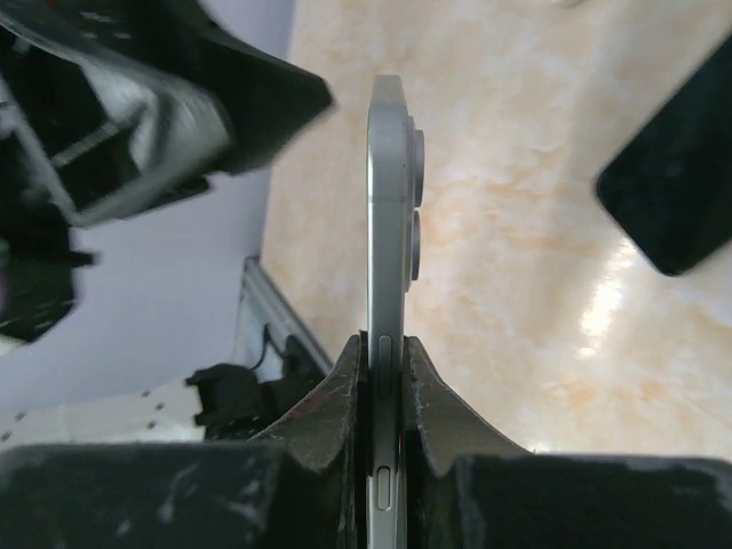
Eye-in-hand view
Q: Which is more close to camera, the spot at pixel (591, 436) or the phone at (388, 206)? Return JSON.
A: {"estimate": "phone at (388, 206)"}
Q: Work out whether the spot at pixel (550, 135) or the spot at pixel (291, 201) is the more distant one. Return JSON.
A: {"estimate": "spot at pixel (291, 201)"}
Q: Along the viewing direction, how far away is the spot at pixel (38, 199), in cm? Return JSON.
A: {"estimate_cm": 27.4}
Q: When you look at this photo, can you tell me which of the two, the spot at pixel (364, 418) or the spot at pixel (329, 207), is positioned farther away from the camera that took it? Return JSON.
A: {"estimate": "spot at pixel (329, 207)"}
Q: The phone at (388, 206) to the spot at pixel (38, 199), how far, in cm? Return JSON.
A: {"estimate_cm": 25.2}
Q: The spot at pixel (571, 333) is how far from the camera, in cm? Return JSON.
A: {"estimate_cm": 30.5}
